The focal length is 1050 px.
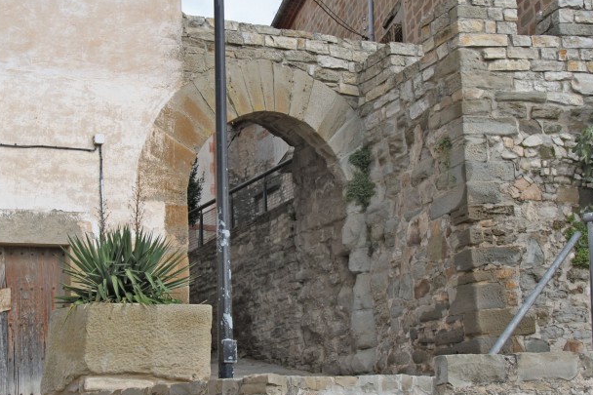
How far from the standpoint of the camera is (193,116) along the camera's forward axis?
11.2m

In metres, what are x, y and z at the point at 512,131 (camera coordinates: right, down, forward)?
(1.99, -0.61, 9.66)

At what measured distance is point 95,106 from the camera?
10.9 metres

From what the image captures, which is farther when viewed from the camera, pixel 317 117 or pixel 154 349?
pixel 317 117

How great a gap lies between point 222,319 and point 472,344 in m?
2.69

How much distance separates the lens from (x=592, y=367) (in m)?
5.31

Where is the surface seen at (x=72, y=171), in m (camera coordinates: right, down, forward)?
(-2.26, -0.27, 10.63)

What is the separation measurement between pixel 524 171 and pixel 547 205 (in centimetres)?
38

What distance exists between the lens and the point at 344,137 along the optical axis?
11691 millimetres

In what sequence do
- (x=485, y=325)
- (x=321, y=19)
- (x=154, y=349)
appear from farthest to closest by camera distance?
(x=321, y=19) → (x=485, y=325) → (x=154, y=349)

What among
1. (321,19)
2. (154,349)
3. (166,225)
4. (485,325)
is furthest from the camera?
(321,19)

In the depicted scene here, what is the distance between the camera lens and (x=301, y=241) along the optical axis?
506 inches

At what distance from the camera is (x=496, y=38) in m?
9.84

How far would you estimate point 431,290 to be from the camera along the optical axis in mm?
9949

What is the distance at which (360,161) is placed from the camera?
11545 mm

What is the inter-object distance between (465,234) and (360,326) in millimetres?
2308

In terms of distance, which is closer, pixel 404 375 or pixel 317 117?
pixel 404 375

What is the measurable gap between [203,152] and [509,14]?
1364cm

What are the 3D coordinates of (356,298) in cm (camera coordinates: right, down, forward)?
(65, 110, 1141)

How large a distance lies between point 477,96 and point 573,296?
6.61 feet

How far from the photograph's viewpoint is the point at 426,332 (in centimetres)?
997

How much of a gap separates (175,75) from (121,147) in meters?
1.00

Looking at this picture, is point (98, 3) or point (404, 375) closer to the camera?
point (404, 375)
